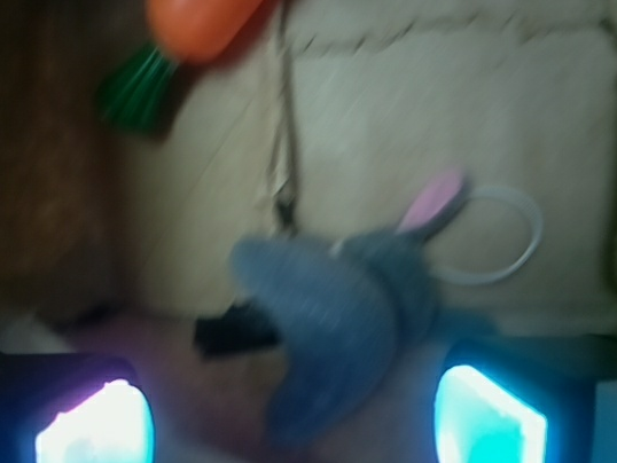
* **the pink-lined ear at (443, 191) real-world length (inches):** 1.1
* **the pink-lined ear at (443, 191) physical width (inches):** 0.4
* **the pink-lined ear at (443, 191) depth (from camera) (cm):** 13.3
